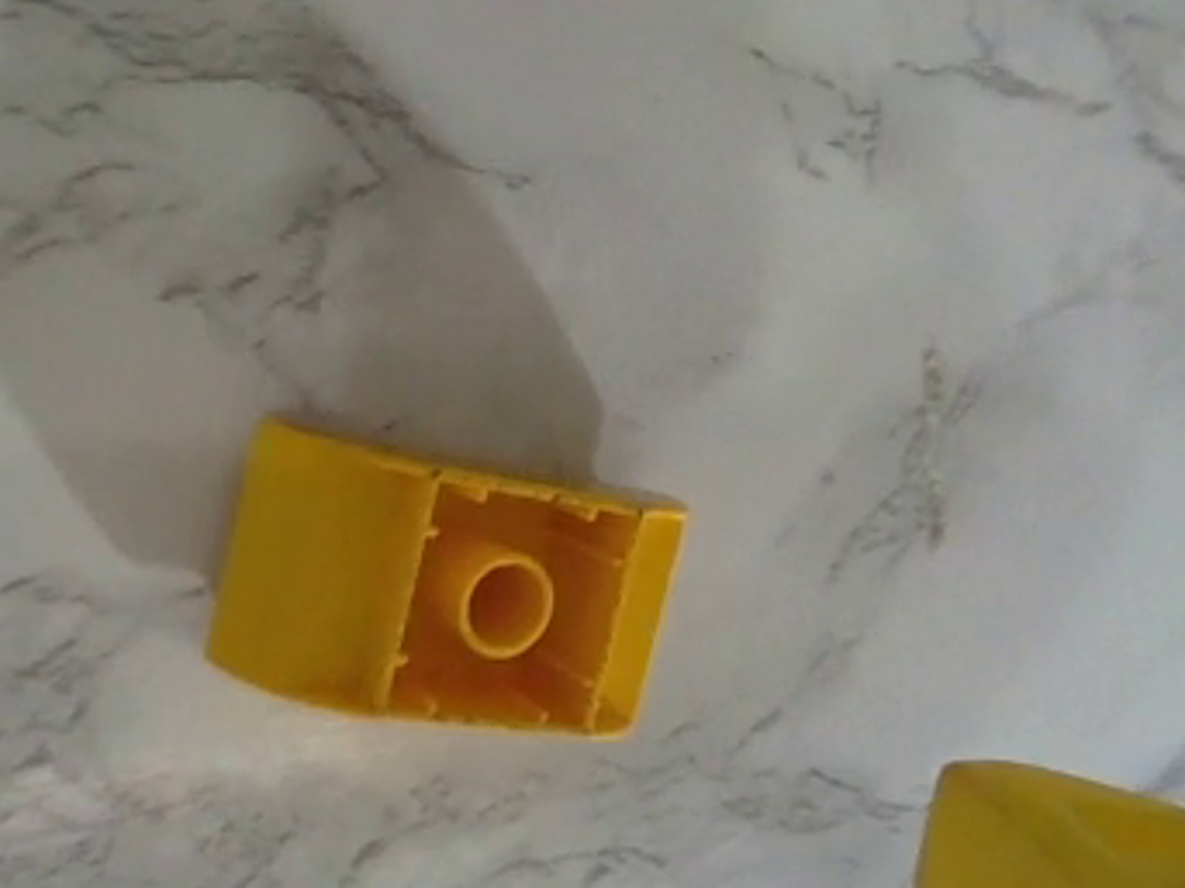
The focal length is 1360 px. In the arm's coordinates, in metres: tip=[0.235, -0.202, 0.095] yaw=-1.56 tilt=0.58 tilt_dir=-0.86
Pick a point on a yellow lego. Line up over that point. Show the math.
Yellow lego: at (399, 585)
Going straight down, the gripper lands at: (144, 543)
Error right in the image ≈ 0.025 m
Error up in the image ≈ -0.001 m
Image right, in the arm's axes = (cos(yaw), sin(yaw)) = (cos(-1.56), sin(-1.56)) = (0.011, -1.000)
Image up, in the arm's axes = (-sin(yaw), cos(yaw)) = (1.000, 0.011)
Move = error right * image right + error up * image up = 0.025 * (0.011, -1.000) + (-0.001) * (1.000, 0.011) = (-0.001, -0.025) m
New position = tip + move = (0.235, -0.202) + (-0.001, -0.025) = (0.234, -0.227) m
Length of the move = sqrt((-0.001)^2 + (-0.025)^2) = 0.025 m
Lined up to begin with (within 0.02 m)? 0.025 >= 0.02, so no
